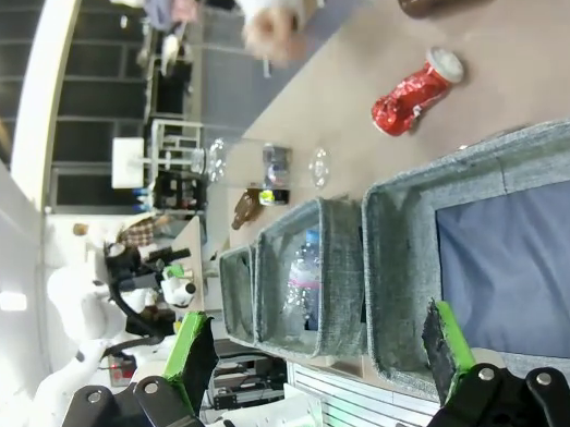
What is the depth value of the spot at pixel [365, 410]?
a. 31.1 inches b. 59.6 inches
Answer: a. 31.1 inches
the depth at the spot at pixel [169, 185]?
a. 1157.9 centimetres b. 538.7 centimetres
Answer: b. 538.7 centimetres
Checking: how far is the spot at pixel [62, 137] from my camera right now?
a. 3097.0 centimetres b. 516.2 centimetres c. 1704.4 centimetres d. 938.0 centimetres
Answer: b. 516.2 centimetres
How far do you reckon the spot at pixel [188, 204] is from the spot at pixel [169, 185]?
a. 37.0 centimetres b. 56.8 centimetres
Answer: a. 37.0 centimetres
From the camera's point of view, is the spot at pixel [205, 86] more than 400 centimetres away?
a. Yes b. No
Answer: a. Yes
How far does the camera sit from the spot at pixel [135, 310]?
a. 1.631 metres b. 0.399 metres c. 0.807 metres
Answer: c. 0.807 metres
